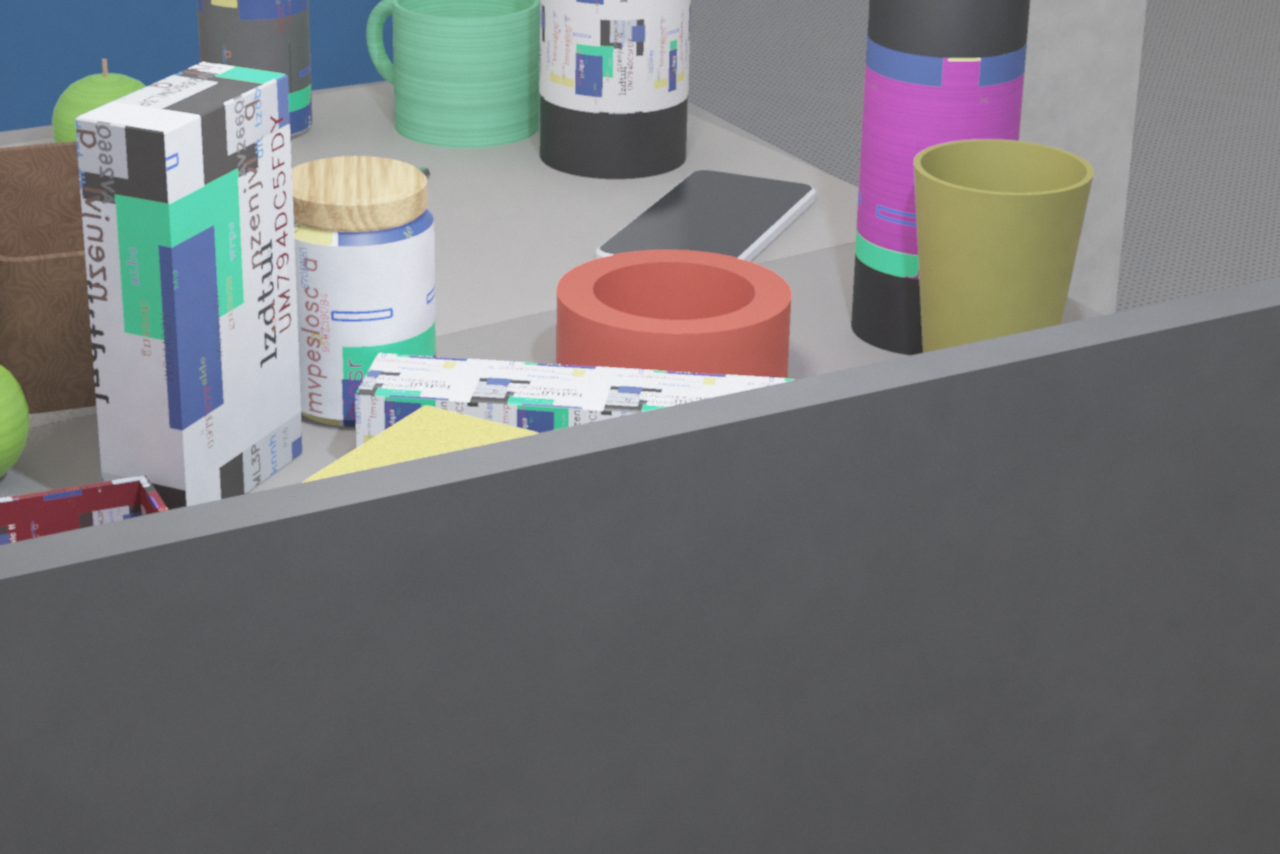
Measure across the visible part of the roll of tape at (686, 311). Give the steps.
Actual size ≈ 10.7 cm
Opposite edges: (556, 303), (790, 318)
Apparent size = √((790 - 556)² + (318 - 303)²) = 234 px
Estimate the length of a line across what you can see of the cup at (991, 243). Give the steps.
Actual size ≈ 7.2 cm
Opposite edges: (918, 247), (1079, 239)
Apparent size = √((1079 - 918)² + (247 - 239)²) = 161 px
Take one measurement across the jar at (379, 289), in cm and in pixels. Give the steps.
Actual size ≈ 6.2 cm
Opposite edges: (296, 293), (434, 288)
Apparent size = √((434 - 296)² + (293 - 288)²) = 138 px
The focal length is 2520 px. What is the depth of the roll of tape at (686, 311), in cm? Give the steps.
Distance from the camera = focal length × actual size / apparent size = 2520 × 10.7 / 234 = 115.2 cm
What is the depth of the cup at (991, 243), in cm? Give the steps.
Distance from the camera = focal length × actual size / apparent size = 2520 × 7.2 / 161 = 112.7 cm
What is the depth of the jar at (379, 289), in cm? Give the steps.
Distance from the camera = focal length × actual size / apparent size = 2520 × 6.2 / 138 = 113.2 cm
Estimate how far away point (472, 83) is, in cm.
150.7
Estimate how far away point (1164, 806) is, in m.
0.960
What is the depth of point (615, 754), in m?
0.814
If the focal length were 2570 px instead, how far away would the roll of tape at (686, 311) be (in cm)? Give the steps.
Distance from the camera = focal length × actual size / apparent size = 2570 × 10.7 / 234 = 117.5 cm
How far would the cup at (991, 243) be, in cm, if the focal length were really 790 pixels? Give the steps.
Distance from the camera = focal length × actual size / apparent size = 790 × 7.2 / 161 = 35.3 cm
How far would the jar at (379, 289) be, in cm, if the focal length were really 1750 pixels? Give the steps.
Distance from the camera = focal length × actual size / apparent size = 1750 × 6.2 / 138 = 78.6 cm
